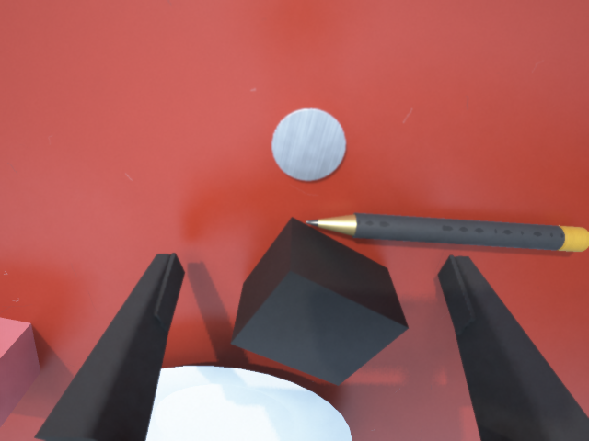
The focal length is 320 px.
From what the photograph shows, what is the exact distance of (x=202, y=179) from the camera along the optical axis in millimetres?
119

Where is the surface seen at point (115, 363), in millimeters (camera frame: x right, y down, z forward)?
(-47, 38, 85)

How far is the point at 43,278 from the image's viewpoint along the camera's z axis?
145mm

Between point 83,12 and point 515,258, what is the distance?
17.5cm

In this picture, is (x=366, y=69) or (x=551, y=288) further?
(x=551, y=288)

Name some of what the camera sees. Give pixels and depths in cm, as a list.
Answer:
- plate (239,408): 19.3 cm
- pen (457,231): 11.9 cm
- coin (308,144): 10.9 cm
- block (317,306): 10.7 cm

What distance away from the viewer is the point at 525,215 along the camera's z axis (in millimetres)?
125

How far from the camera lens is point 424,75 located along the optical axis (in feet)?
0.325

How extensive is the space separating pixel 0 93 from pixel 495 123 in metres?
0.160

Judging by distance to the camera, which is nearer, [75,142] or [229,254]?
[75,142]

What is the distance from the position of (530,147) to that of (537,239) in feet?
0.113

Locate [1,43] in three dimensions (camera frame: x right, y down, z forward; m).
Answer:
(-0.087, -0.052, 0.096)

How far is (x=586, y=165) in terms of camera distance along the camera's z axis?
0.114 m

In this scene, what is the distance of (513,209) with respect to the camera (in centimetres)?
12.4

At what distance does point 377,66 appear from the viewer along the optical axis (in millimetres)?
98

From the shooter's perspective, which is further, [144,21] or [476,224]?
[476,224]

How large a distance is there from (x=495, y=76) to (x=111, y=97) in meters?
0.120

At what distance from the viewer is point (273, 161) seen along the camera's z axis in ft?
0.375
